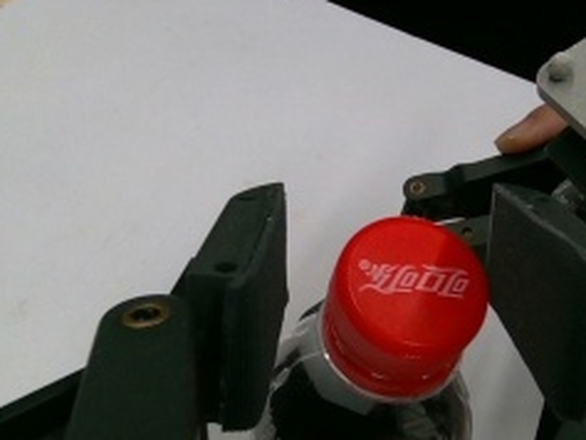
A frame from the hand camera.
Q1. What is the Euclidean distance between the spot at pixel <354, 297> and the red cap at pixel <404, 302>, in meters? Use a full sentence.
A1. The vector from the spot at pixel <354, 297> to the red cap at pixel <404, 302> has a length of 0.009m.

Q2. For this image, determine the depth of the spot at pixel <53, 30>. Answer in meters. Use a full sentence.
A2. In camera coordinates, the spot at pixel <53, 30> has a depth of 0.448m.

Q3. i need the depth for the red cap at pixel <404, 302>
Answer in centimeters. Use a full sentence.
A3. The red cap at pixel <404, 302> has a depth from the camera of 9.2cm.

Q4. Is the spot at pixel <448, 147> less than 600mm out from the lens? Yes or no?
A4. yes

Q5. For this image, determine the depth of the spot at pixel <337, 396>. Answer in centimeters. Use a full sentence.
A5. Measured from the camera, the spot at pixel <337, 396> is 12.5cm away.

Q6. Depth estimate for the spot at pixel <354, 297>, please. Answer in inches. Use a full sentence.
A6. The range from the camera to the spot at pixel <354, 297> is 3.6in.

